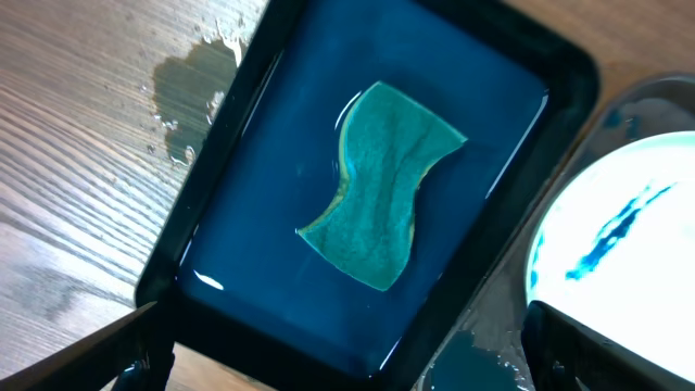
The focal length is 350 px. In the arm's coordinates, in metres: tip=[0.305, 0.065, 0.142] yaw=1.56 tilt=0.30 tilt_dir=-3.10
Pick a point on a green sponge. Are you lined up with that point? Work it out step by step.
Green sponge: pixel (396, 139)
Where the gripper would land: (349, 220)
Error right in the picture ~ 0.027 m
Error up in the picture ~ 0.049 m
Picture right, in the arm's axes = (cos(yaw), sin(yaw)) = (cos(1.56), sin(1.56)) = (0.011, 1.000)
Picture up, in the arm's axes = (-sin(yaw), cos(yaw)) = (-1.000, 0.011)
Move = error right * picture right + error up * picture up = 0.027 * (0.011, 1.000) + 0.049 * (-1.000, 0.011) = (-0.049, 0.028) m
Goal = tip + move = (0.305, 0.065) + (-0.049, 0.028) = (0.256, 0.093) m
Distance to move = sqrt((-0.049)**2 + 0.028**2) = 0.056 m
Lined up (within 0.02 m)? 0.056 >= 0.02, so no
